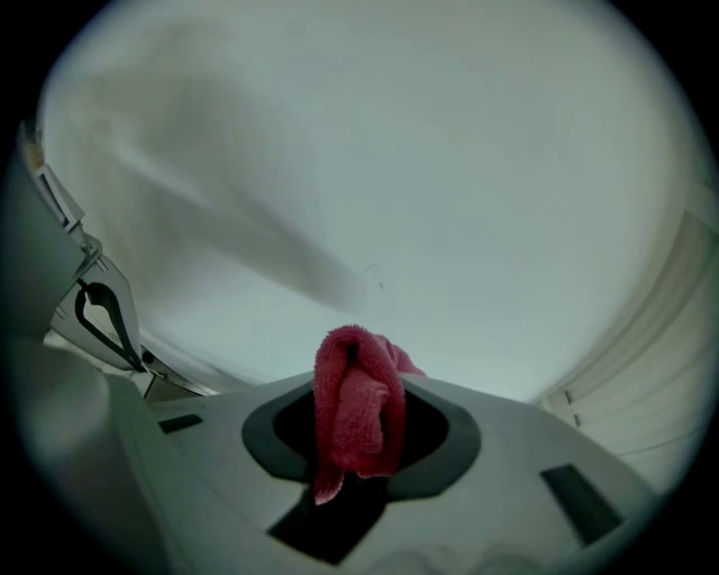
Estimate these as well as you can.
Based on this photo, what's the distance between the surface at x=348, y=340 and the surface at x=371, y=390?
Answer:
About 26 mm
Please tell me the depth of the surface at x=369, y=394 as seen from the camera.
Answer:
About 67 mm
Find the distance between the surface at x=381, y=379 and the surface at x=355, y=365.
Answer:
About 17 mm
distance from camera to the surface at x=371, y=390?
Answer:
About 69 mm
What's the distance from my viewpoint to the surface at x=348, y=340?
Answer:
About 84 mm
